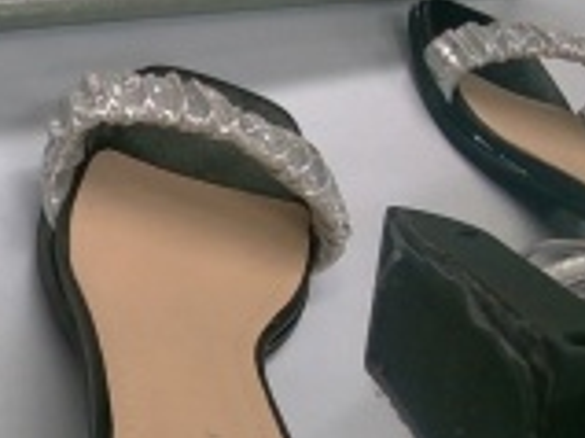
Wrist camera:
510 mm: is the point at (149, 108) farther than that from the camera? Nope.
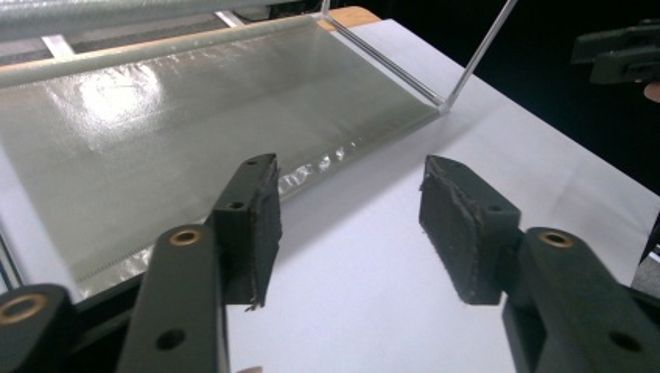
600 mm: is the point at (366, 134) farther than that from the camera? Nope.
